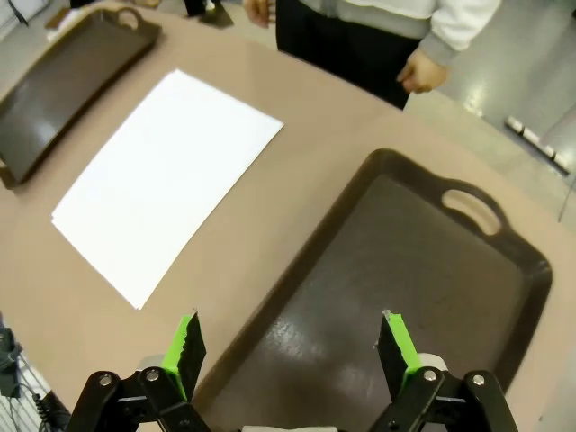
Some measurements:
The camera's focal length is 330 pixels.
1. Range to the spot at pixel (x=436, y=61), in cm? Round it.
Approximately 50 centimetres
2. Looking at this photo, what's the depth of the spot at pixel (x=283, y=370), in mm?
Approximately 316 millimetres
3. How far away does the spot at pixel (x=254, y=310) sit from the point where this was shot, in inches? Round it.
Approximately 13 inches
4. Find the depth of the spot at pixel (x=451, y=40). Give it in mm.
Approximately 436 millimetres
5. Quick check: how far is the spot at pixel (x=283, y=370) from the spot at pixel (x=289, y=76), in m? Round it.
Approximately 0.39 metres
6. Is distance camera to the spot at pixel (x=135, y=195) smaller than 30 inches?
Yep
